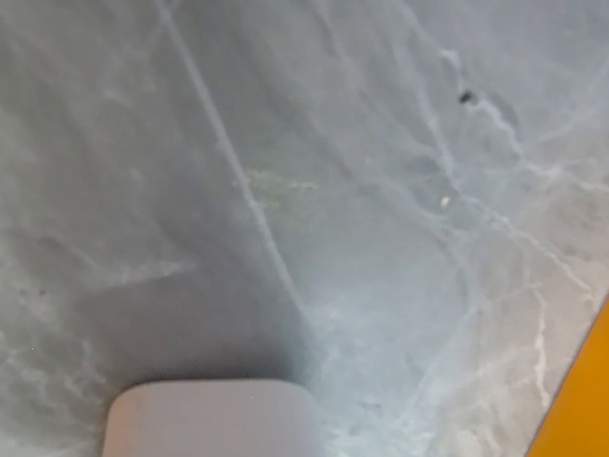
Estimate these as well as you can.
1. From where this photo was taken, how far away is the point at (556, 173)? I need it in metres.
0.099 metres
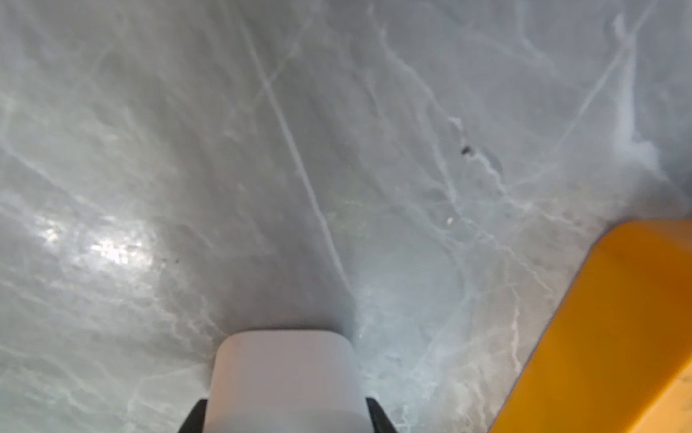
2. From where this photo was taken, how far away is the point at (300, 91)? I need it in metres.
0.067 metres
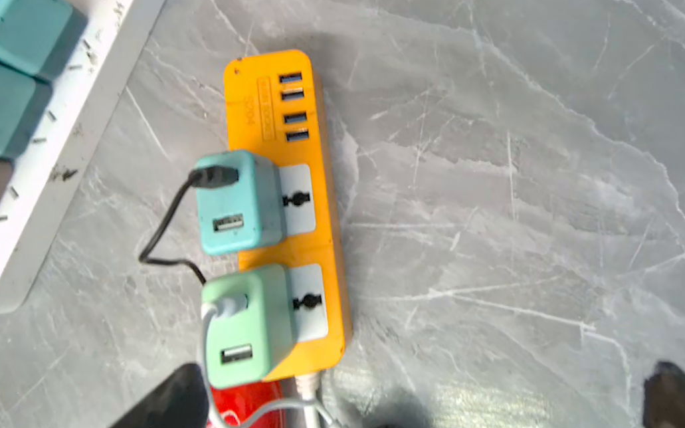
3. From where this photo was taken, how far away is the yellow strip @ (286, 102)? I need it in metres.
0.252 metres
